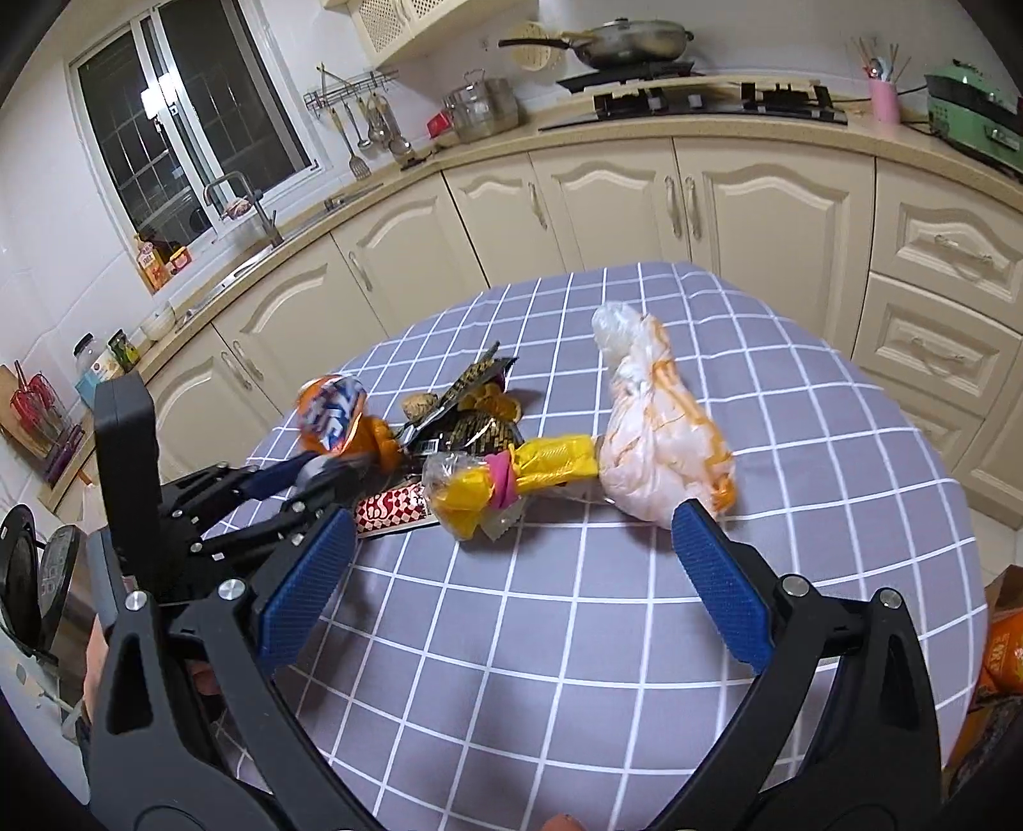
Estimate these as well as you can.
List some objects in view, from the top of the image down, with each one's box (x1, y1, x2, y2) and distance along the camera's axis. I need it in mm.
1. black gas stove: [558, 61, 699, 93], 645 mm
2. stainless steel pot: [443, 70, 521, 143], 1206 mm
3. white plastic bag: [593, 302, 735, 529], 151 mm
4. yellow plastic wrapper: [423, 435, 598, 540], 172 mm
5. red checkered packet: [355, 481, 439, 539], 217 mm

